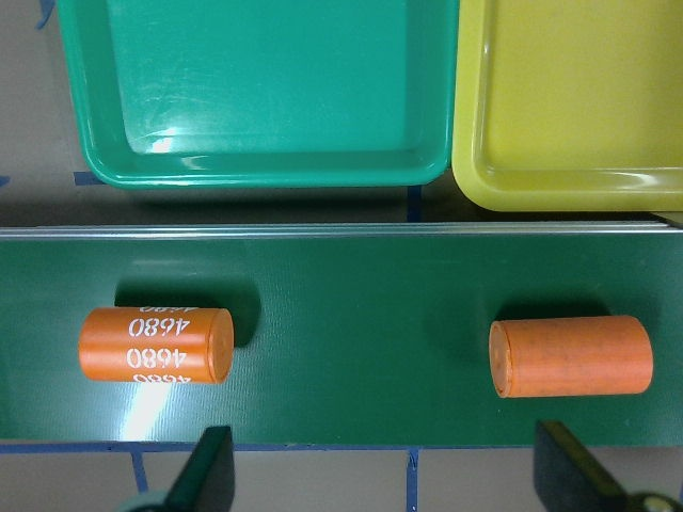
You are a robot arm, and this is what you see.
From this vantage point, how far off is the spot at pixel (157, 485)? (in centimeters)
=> 45.1cm.
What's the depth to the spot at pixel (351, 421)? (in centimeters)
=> 33.6cm.
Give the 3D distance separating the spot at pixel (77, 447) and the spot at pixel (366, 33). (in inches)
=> 16.6in.
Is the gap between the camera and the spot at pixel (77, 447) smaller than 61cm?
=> Yes.
